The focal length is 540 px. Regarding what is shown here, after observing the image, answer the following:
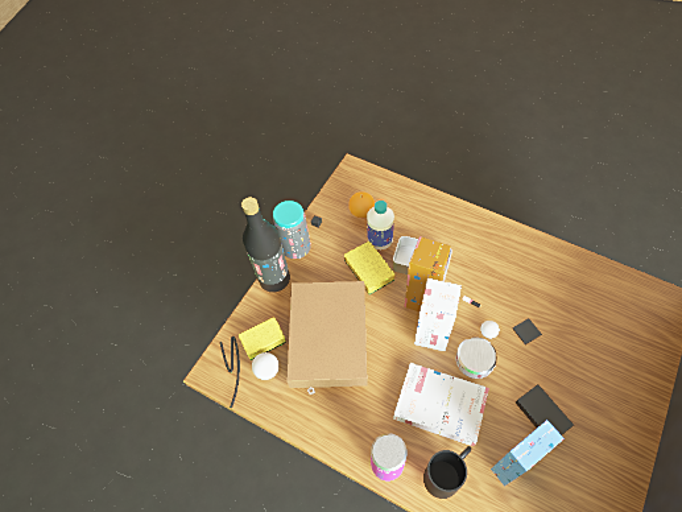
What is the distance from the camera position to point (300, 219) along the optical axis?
1209mm

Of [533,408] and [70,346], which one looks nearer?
[533,408]

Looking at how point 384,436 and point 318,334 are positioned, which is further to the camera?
point 318,334

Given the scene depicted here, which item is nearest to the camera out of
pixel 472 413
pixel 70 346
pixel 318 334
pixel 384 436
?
pixel 384 436

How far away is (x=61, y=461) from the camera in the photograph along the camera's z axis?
1.71 metres

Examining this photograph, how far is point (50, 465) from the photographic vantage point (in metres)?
1.71

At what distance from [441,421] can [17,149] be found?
223.1 centimetres

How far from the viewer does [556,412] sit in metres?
1.08

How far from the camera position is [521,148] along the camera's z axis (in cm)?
226.8

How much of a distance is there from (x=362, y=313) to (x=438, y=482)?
0.38 metres

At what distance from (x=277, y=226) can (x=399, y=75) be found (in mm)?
1585

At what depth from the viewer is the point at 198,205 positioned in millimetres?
2198

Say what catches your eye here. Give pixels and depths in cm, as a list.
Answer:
- box [425,269]: 106.6 cm
- can [388,457]: 96.0 cm

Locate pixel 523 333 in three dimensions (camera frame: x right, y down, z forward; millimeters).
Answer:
(411, 174, 1189)

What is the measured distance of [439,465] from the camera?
1.06m

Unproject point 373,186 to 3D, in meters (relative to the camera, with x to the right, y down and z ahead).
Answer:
(0.089, -0.185, 1.432)

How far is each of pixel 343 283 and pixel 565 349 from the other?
0.52m

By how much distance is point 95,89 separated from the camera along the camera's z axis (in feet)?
8.47
